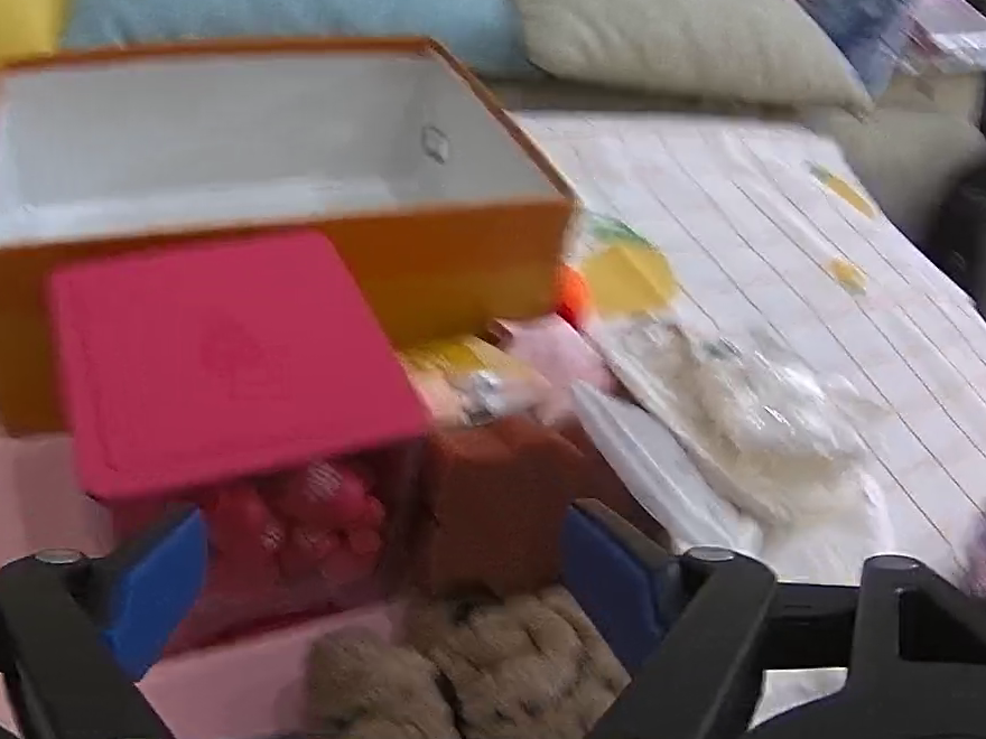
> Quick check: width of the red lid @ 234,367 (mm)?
119
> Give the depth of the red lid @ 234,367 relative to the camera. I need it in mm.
284
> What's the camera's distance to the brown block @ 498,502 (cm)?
31.7
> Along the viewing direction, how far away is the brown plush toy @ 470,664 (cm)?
27.7
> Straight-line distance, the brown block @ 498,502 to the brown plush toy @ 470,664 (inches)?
2.6
